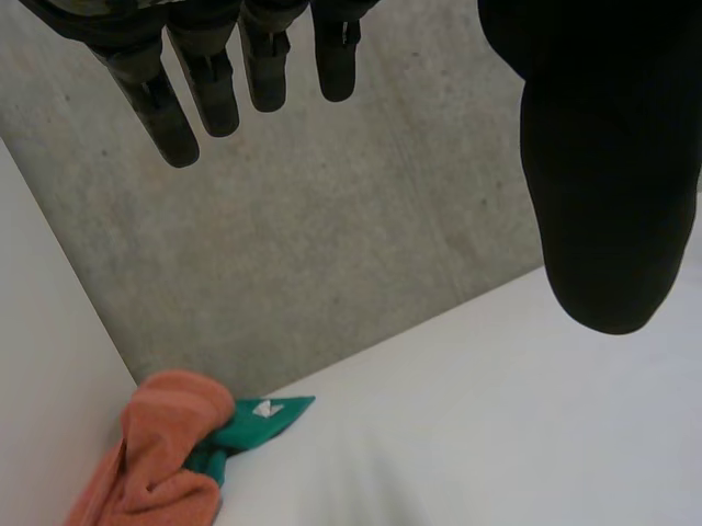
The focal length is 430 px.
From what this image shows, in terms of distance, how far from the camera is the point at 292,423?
596mm

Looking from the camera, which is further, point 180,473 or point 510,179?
point 510,179

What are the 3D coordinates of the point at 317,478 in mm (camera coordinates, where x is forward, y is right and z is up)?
(445, -36, -220)

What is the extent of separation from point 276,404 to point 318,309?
0.170m

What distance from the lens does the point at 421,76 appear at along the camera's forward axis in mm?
716

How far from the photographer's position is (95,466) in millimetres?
520

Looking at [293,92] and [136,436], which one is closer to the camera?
[136,436]

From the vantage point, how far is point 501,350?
543 mm

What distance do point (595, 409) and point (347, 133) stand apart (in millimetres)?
532

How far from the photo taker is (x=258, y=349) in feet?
2.414

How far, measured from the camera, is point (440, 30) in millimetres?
710

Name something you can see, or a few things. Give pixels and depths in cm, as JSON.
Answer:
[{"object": "green cloth", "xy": [258, 421], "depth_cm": 61.3}, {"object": "orange cloth", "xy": [155, 460], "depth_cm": 46.7}]

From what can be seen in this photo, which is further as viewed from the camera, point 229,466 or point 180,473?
point 229,466

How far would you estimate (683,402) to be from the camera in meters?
0.339

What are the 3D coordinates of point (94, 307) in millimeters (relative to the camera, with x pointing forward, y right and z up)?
(690, -415, -66)

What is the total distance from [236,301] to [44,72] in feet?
1.471

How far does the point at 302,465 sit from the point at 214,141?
49.7 cm

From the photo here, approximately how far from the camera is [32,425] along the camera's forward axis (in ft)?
1.496
